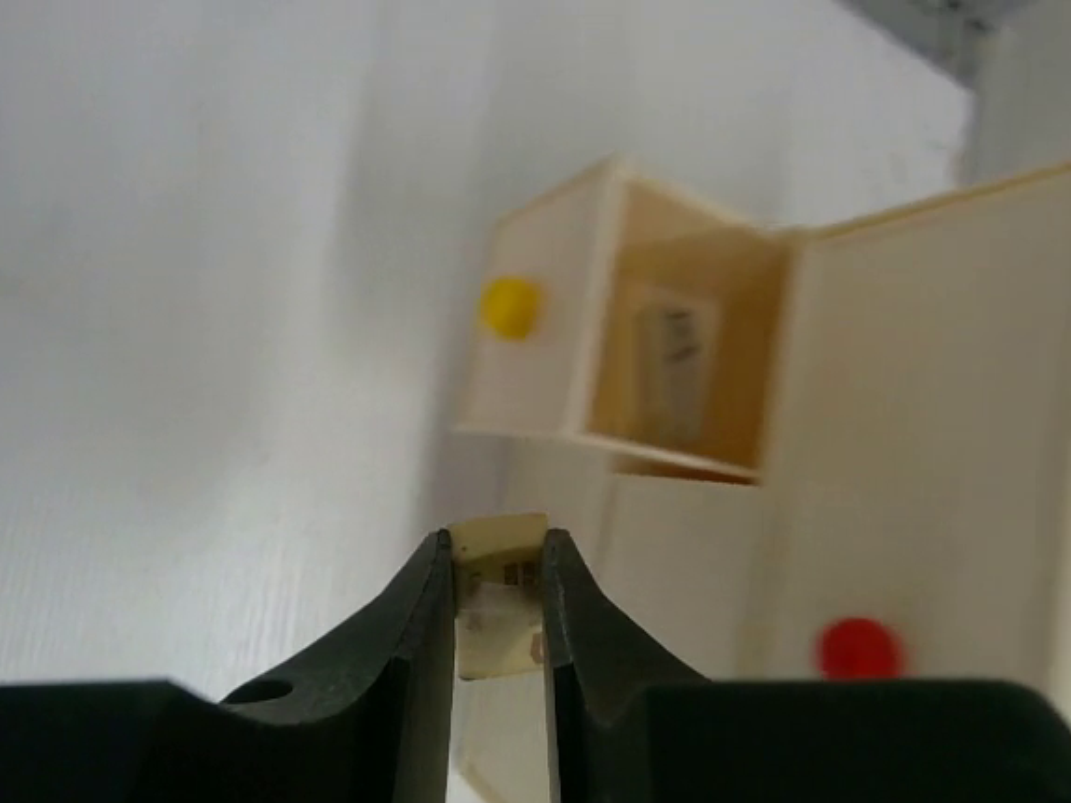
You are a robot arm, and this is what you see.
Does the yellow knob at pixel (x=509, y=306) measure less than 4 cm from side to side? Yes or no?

Yes.

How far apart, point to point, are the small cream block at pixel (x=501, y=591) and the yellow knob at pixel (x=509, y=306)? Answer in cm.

~9.9 cm.

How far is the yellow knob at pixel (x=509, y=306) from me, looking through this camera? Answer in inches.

~8.3 in.

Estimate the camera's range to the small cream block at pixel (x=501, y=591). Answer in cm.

~13.9 cm.

